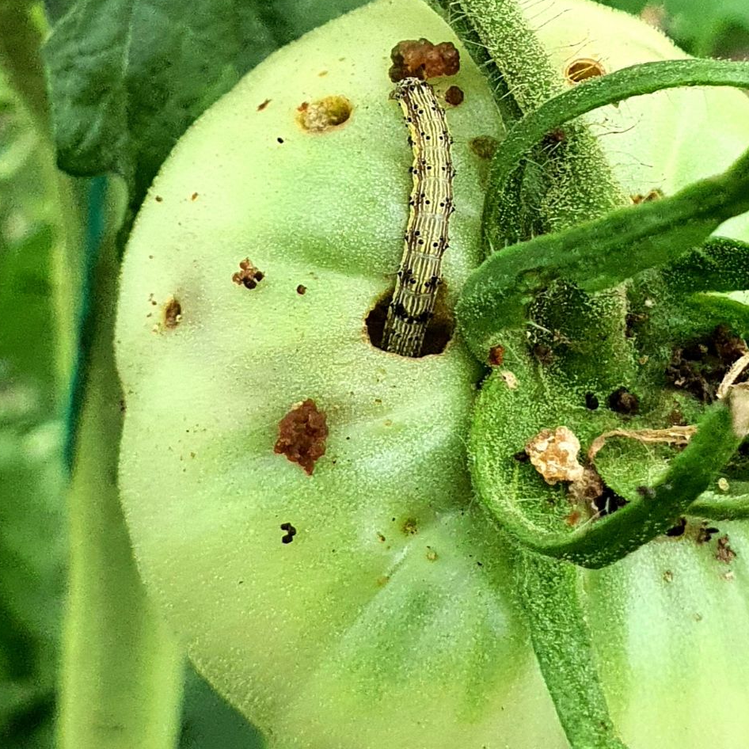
Guess how far the striped caterpillar is from the lens. [centimetres]
Answer: 19 centimetres
Along the viewing direction, how far away is the green sepal at pixel <606, 531>? [centimetres]
Answer: 16 centimetres
distance from camera to pixel <103, 241>? [centimetres]
Answer: 24 centimetres
Give me the depth of pixel <446, 184>. [centimetres]
Answer: 19 centimetres
Find the real distance, not the image one, between the striped caterpillar at pixel <420, 220> and pixel <242, 160>. [centimetres]
Answer: 2 centimetres
How far away does pixel <242, 160> sit from the point where this was shot? [centimetres]
Answer: 20 centimetres
Estimate the true distance between the green sepal at pixel <606, 531> and pixel <446, 184>. [centimetres]
Answer: 4 centimetres
